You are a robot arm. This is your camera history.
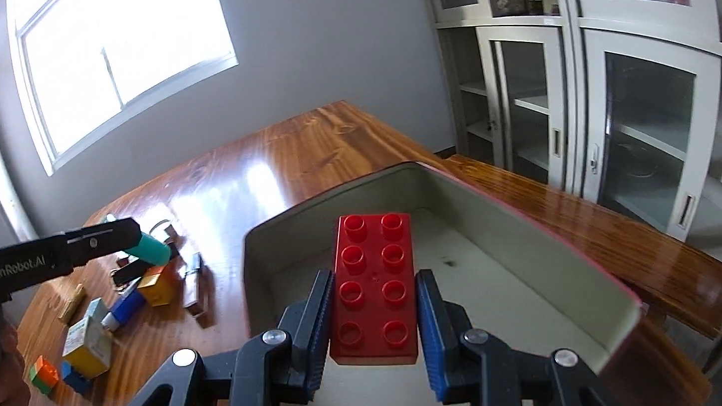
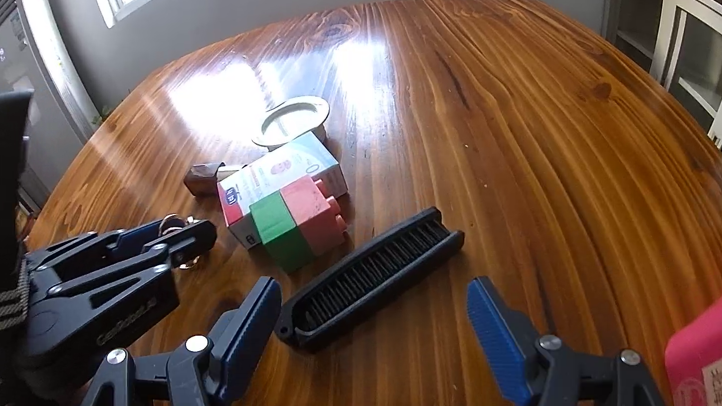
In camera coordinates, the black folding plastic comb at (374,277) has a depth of 5.5 in.
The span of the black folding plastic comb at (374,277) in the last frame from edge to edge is 1.2 in.
